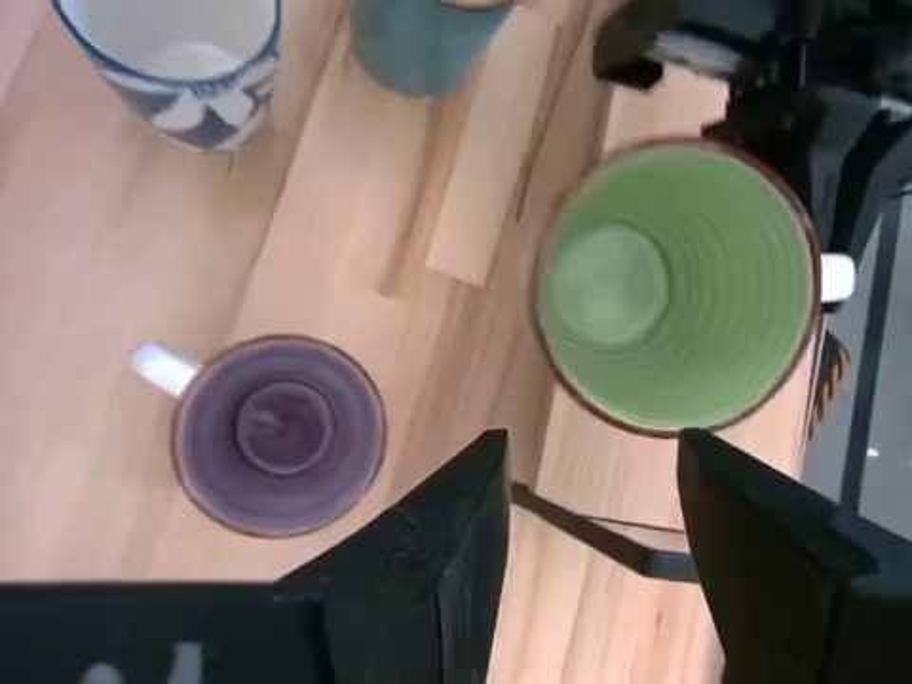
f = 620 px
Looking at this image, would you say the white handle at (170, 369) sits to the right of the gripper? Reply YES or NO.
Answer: NO.
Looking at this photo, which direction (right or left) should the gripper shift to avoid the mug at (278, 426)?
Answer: Right.
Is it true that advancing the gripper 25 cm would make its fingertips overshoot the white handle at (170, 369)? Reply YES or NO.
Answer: YES.
